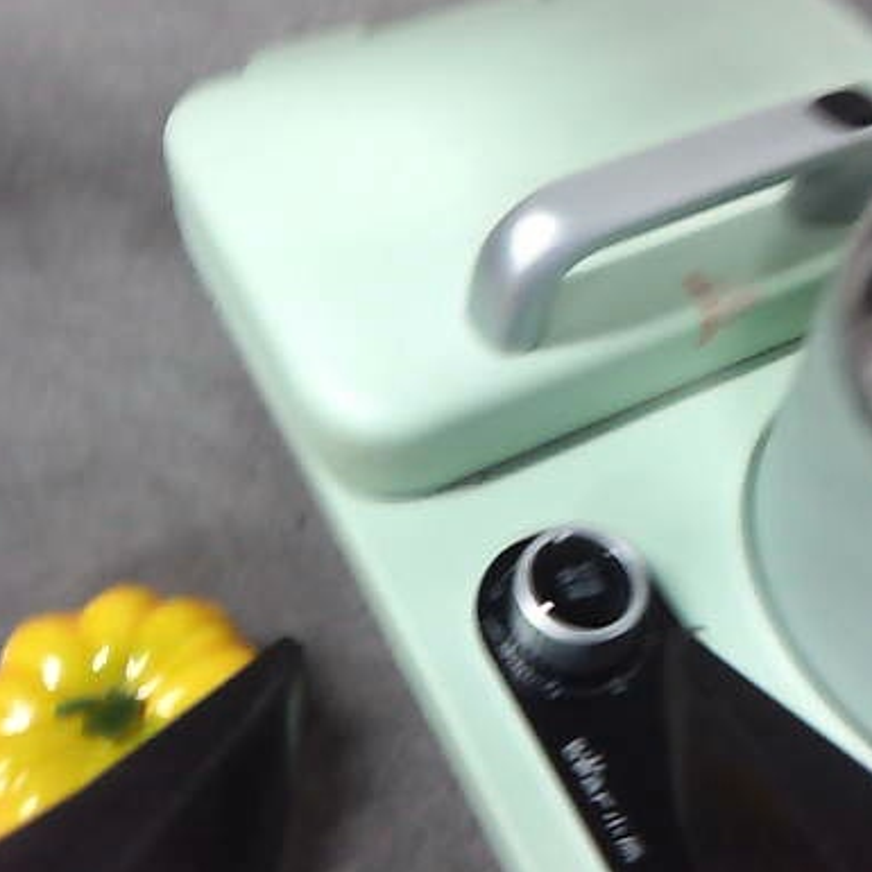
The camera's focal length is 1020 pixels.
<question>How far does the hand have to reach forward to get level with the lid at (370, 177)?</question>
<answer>21.8 cm.</answer>
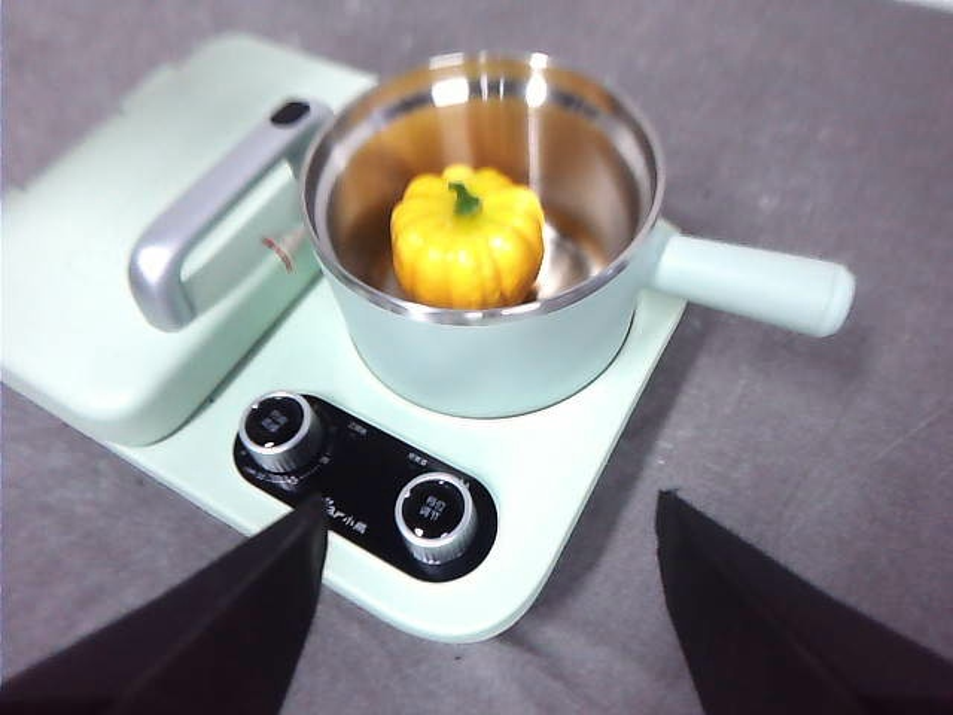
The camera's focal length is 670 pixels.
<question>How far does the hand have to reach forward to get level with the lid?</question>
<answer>18.9 cm.</answer>
